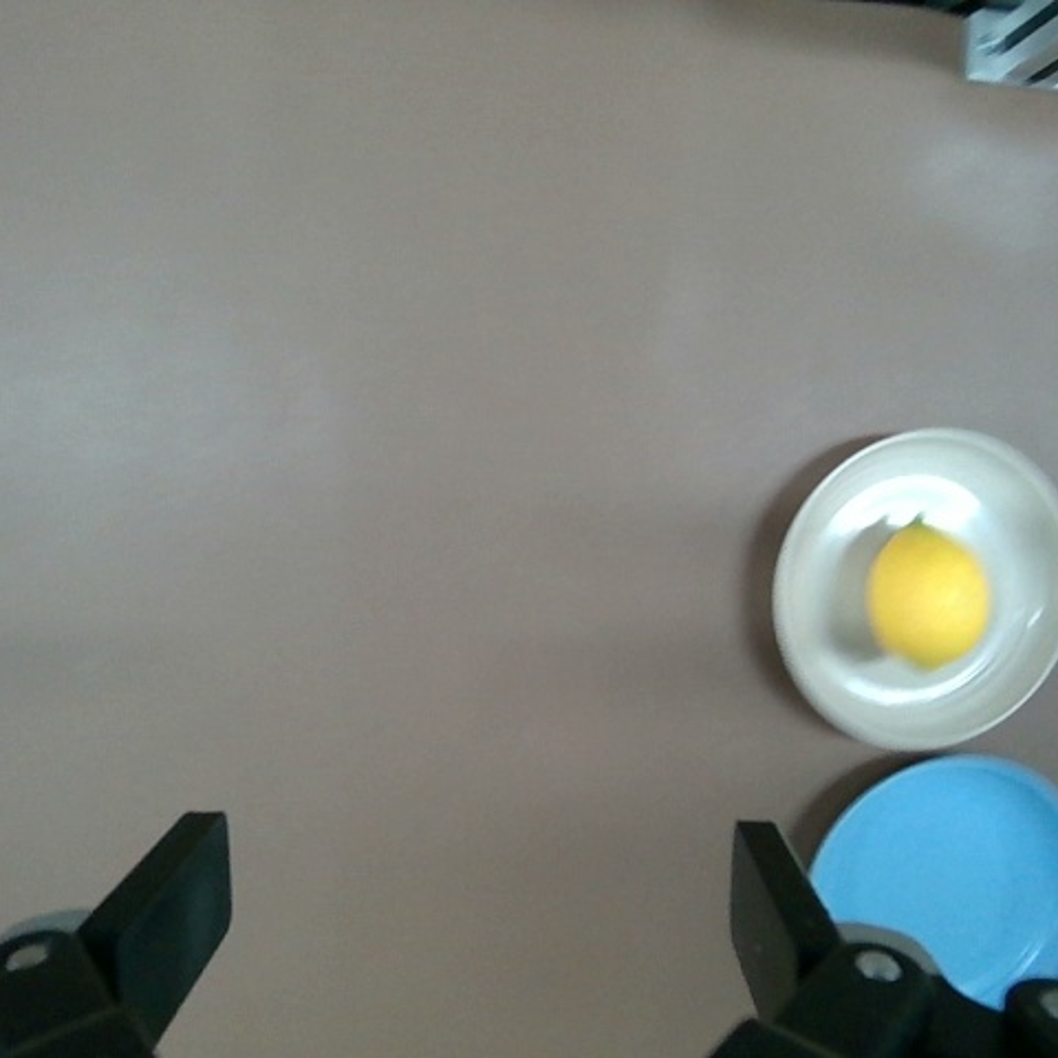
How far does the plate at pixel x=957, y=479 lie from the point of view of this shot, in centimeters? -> The plate at pixel x=957, y=479 sits about 53.8 cm away.
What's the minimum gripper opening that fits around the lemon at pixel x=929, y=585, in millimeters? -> I'd put it at 71 mm.
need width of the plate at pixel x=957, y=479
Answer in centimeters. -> I'd put it at 20.7 cm.
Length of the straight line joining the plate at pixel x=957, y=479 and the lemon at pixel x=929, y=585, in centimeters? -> 9.1 cm
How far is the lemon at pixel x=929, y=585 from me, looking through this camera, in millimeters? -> 489 mm, roughly.
